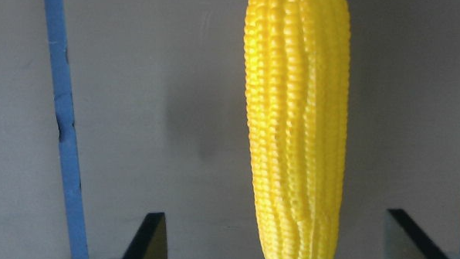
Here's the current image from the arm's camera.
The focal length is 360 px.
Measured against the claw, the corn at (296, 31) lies right.
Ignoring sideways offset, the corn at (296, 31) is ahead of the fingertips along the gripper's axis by 0.010 m.
